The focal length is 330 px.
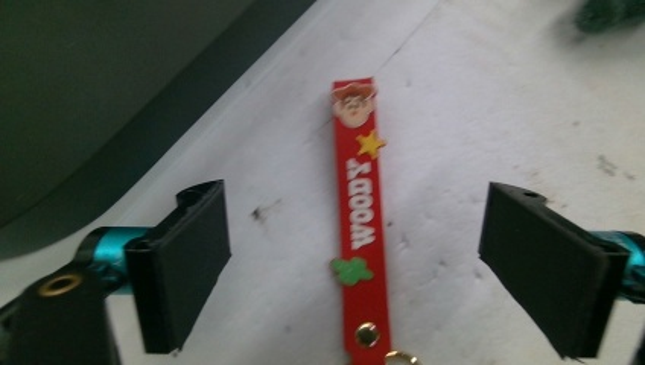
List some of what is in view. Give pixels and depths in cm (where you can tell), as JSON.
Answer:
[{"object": "brass ring", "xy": [399, 355]}, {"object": "red strap", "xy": [362, 212], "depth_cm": 12.5}]

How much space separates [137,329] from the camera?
106 mm

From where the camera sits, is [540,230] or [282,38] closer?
[540,230]

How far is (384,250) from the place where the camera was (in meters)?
0.123

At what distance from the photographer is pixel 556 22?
156mm

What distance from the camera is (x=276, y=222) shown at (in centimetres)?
13.2

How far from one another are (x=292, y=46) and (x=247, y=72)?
2.4cm

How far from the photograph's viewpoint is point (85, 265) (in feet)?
0.233

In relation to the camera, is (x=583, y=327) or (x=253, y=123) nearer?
(x=583, y=327)

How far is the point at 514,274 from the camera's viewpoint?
84mm

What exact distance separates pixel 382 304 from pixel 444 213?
4.5cm

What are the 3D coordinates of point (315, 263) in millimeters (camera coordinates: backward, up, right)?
(-129, -32, -3)

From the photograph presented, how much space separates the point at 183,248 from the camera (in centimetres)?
7.4

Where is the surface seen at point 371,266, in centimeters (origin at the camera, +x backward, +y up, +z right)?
(-12.2, -3.1, 1.8)

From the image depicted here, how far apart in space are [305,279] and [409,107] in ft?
0.280

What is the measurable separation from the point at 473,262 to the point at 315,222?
0.064 m

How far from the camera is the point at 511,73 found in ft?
0.489

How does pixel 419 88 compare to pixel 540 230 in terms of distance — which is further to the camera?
pixel 419 88
